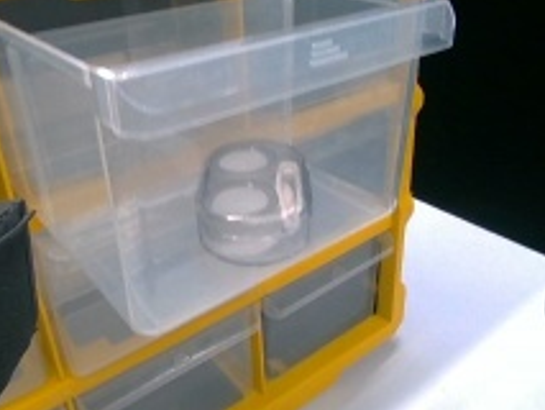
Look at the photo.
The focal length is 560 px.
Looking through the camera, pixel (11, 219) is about 0.085 m away.
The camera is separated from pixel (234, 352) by 0.346 m.
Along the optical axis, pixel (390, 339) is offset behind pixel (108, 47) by 0.269 m.
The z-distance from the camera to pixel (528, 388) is 0.411 m.
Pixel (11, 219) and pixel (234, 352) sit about 0.277 m from each other.
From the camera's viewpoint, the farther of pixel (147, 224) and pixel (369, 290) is pixel (369, 290).
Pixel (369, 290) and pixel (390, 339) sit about 0.056 m from each other.
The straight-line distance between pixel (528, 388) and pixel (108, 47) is 0.375 m.
